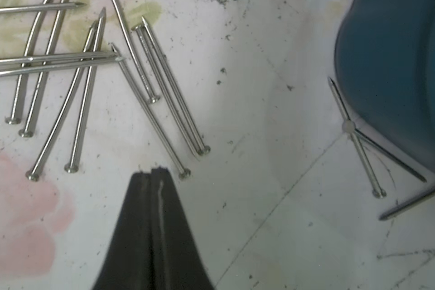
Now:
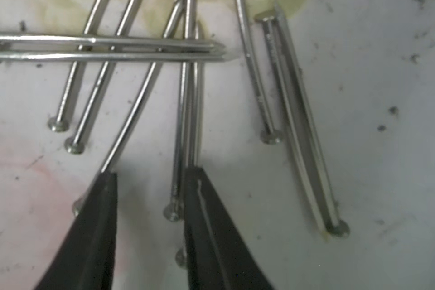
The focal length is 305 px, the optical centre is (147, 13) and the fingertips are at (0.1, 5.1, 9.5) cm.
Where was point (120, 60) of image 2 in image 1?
[51, 69]
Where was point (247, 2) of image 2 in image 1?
[126, 20]
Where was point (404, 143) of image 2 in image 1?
[233, 89]
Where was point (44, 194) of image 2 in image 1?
[7, 176]
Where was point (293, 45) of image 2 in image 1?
[157, 41]
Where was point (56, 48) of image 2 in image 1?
[6, 67]
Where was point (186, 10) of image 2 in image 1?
[90, 31]
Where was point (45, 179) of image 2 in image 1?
[7, 164]
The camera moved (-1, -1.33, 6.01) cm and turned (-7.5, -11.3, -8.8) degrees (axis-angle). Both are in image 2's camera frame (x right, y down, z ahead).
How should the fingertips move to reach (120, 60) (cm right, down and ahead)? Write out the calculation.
In image 1: (51, 69)
Lens distortion: small
Corrected for the turn = (51, 69) rotated by (7.5, 11.3, 8.8) degrees = (111, 17)
Parallax in y = 17 - 60 = -43 px
Pixels from centre = 17 - 13 = 4 px
Depth = (focal length * move down - pixels from centre * move ahead) / parallax = (305 * (-1.33) - 4 * 6.01) / (-43) = (-405.65 - 24.04) / (-43) = -429.69 / (-43) = 10.0 cm
Right of the camera = (x - centre x) * depth / focal length = (120 - 147) * 10.0 / 305 = -0.9 cm
Down from the camera = (y - centre y) * depth / focal length = (60 - 13) * 10.0 / 305 = 1.5 cm
From the fingertips = (right, down, depth) - fingertips = (-0.9, 1.5, 10.0) - (0.1, 5.1, 9.5) = (-1.0, -3.6, 0.5) cm
Would closing now pinch that exact spot? no
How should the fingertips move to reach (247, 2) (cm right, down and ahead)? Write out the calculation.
In image 1: (126, 20)
Lens distortion: small
Corrected for the turn = (126, 20) rotated by (7.5, 11.3, 8.8) degrees = (189, -19)
Parallax in x = 189 - 247 = -58 px
Pixels from centre = 189 - 147 = 42 px
Depth = (focal length * move right - pixels from centre * move ahead) / parallax = (305 * (-1) - 42 * 6.01) / (-58) = (-305 - 252.42) / (-58) = -557.42 / (-58) = 9.6 cm
Right of the camera = (x - centre x) * depth / focal length = (247 - 147) * 9.6 / 305 = 3.1 cm
Down from the camera = (y - centre y) * depth / focal length = (2 - 13) * 9.6 / 305 = -0.3 cm
From the fingertips = (right, down, depth) - fingertips = (3.1, -0.3, 9.6) - (0.1, 5.1, 9.5) = (3.0, -5.4, 0.1) cm
Would closing now pinch that exact spot? no
